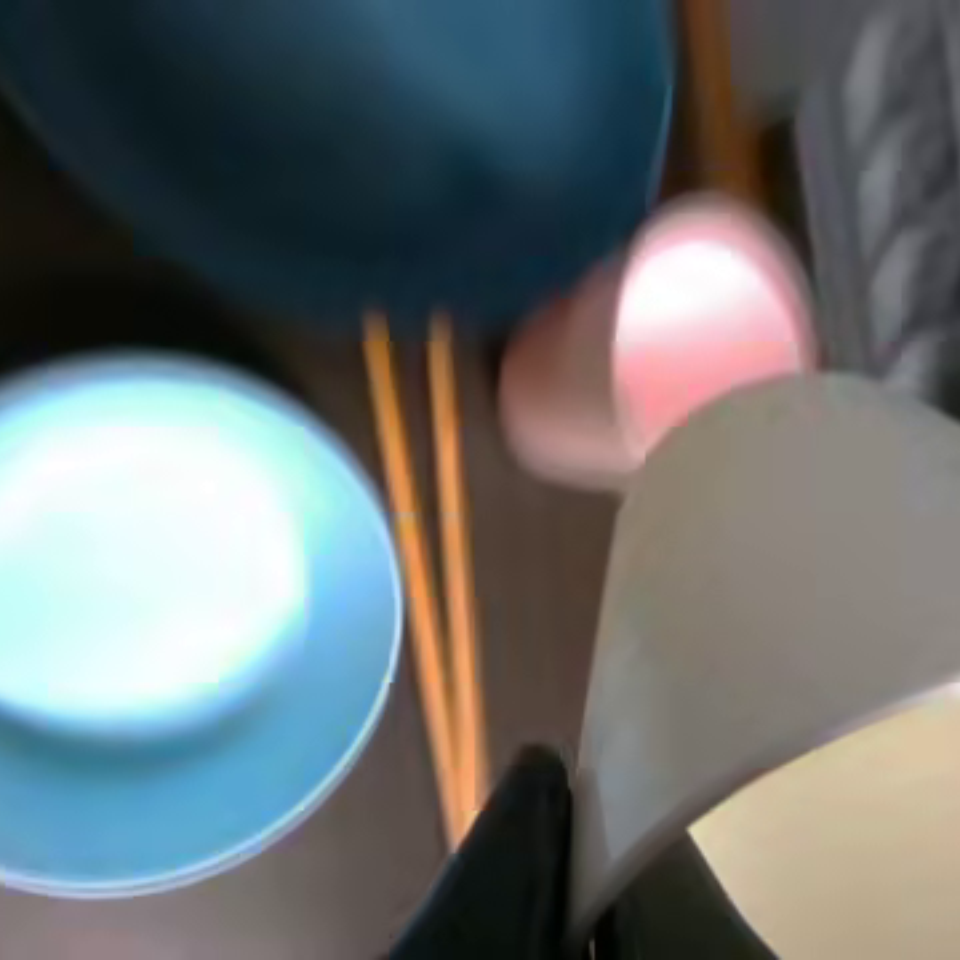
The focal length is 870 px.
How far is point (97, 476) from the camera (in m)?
0.228
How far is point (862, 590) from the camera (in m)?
0.064
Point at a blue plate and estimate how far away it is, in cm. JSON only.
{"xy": [385, 156], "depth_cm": 27.1}
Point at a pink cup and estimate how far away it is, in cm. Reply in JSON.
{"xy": [681, 324], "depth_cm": 23.9}
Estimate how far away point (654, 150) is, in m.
0.265
